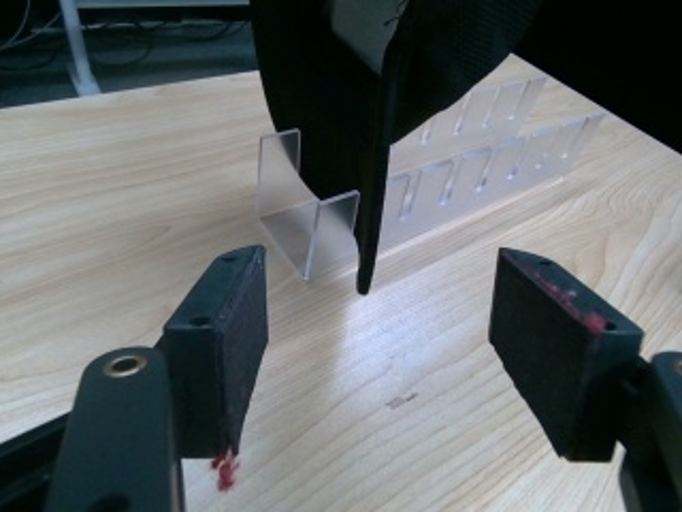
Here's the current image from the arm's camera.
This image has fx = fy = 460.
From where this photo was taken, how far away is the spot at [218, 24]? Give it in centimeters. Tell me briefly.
I'd say 198.9 cm.

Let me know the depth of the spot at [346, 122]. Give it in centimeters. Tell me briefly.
Depth: 25.1 cm.

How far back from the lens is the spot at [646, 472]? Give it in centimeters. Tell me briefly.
The camera is 6.6 cm from the spot at [646, 472].

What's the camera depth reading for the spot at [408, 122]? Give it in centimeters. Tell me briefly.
About 16.8 cm.

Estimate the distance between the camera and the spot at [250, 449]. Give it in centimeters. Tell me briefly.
It's roughly 22.0 cm from the lens.

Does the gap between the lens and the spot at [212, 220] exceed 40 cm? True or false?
false

